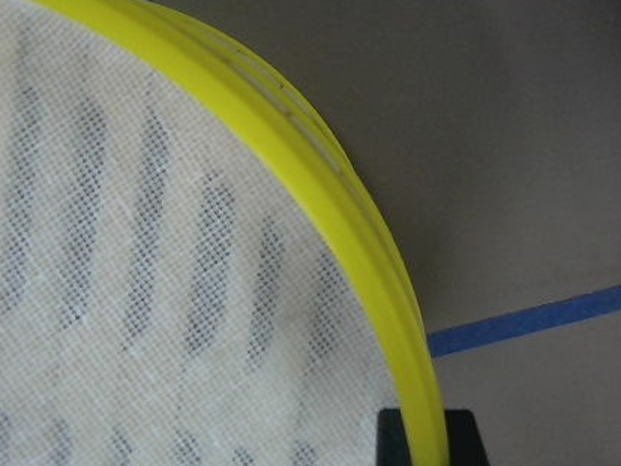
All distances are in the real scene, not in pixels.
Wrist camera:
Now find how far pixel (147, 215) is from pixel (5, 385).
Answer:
~5.4 centimeters.
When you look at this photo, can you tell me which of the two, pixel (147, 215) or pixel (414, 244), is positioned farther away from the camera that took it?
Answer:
Pixel (414, 244).
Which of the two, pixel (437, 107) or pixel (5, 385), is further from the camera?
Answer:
Pixel (437, 107).
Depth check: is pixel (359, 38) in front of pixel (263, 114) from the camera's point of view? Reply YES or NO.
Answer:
NO.
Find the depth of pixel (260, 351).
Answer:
~16.2 centimeters.
